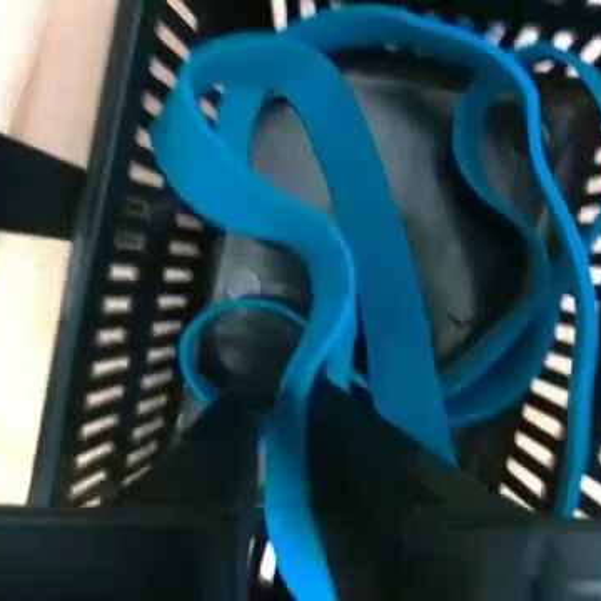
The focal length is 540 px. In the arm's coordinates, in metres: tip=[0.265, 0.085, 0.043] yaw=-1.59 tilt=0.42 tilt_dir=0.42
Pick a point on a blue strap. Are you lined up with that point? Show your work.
Blue strap: at (262, 65)
Spot straight below the gripper: (290, 379)
Error right in the picture ≈ -0.003 m
Error up in the picture ≈ 0.073 m
Picture right, in the arm's axes = (cos(yaw), sin(yaw)) = (cos(-1.59), sin(-1.59)) = (-0.019, -1.000)
Picture up, in the arm's axes = (-sin(yaw), cos(yaw)) = (1.000, -0.019)
Move = error right * picture right + error up * picture up = -0.003 * (-0.019, -1.000) + 0.073 * (1.000, -0.019) = (0.073, 0.002) m
New position = tip + move = (0.265, 0.085) + (0.073, 0.002) = (0.338, 0.087) m
Distance to move = sqrt(0.073^2 + 0.002^2) = 0.073 m
Lined up (within 0.02 m)? 0.073 >= 0.02, so no
